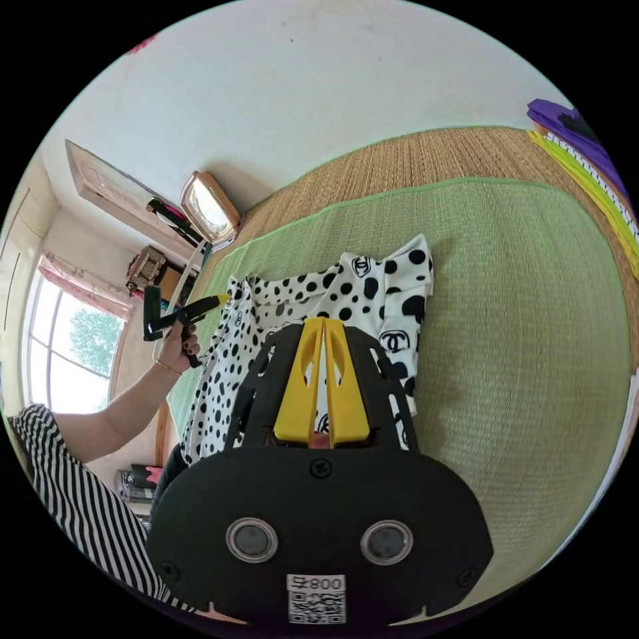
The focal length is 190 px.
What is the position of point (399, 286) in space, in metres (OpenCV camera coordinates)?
(0.086, -0.040, 0.184)

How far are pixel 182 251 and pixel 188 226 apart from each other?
0.82m

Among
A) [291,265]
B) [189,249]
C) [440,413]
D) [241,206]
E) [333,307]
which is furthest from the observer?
[189,249]

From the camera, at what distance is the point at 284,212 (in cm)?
47.4

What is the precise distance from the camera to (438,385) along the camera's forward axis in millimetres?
144

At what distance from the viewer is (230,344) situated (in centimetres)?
38.5

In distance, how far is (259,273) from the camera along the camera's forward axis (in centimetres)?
41.8

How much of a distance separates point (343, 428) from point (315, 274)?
243mm

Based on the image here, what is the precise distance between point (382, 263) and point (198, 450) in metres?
0.52

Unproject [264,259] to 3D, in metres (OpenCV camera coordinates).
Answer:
(-0.131, -0.157, 0.426)

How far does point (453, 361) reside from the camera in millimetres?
143

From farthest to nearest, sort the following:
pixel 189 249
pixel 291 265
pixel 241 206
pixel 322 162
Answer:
pixel 189 249, pixel 241 206, pixel 322 162, pixel 291 265

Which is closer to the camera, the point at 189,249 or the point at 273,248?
the point at 273,248

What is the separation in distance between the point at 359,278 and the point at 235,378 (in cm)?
28.6

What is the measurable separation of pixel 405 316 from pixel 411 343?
0.03 meters

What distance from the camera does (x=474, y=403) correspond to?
119mm

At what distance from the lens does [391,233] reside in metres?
0.23

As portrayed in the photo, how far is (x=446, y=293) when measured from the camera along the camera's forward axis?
0.17 m

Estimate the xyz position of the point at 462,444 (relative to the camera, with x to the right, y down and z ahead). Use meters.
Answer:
(0.125, 0.103, 0.112)

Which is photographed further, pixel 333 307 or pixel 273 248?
pixel 273 248

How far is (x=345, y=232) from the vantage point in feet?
0.94

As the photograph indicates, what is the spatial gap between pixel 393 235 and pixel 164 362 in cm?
44.5

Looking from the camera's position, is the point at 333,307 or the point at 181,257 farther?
the point at 181,257
